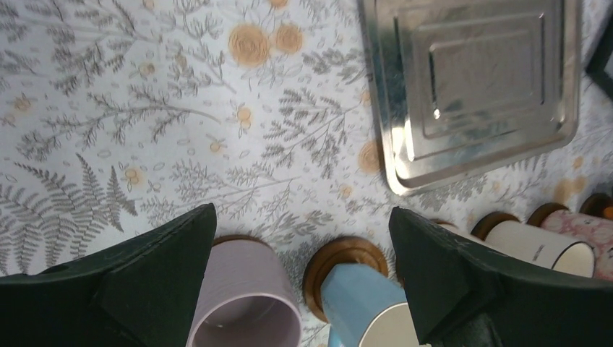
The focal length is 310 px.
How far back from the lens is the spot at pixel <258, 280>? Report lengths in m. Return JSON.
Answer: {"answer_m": 0.252}
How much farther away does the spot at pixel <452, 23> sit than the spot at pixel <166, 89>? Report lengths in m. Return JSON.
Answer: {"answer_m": 0.094}
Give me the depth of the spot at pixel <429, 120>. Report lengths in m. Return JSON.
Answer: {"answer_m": 0.385}
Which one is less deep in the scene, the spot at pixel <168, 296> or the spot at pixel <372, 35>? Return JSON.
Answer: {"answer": "spot at pixel <168, 296>"}
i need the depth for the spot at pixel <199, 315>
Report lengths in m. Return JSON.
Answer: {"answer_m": 0.227}
